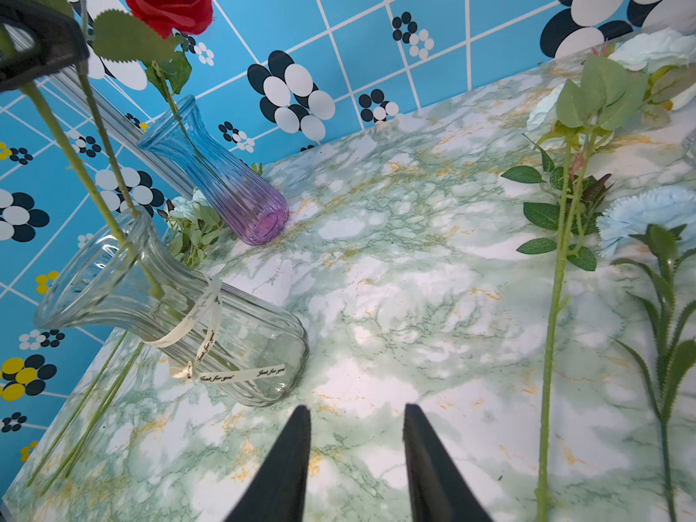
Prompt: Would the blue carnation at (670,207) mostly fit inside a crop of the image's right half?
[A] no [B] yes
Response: B

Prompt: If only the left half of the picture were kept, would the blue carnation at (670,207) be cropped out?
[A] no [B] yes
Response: B

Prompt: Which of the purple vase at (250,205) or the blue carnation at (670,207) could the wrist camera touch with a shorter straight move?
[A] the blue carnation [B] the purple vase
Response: A

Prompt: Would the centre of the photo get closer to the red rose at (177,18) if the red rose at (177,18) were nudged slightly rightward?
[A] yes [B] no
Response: A

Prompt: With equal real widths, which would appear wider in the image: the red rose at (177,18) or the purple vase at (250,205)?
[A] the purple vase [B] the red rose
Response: B

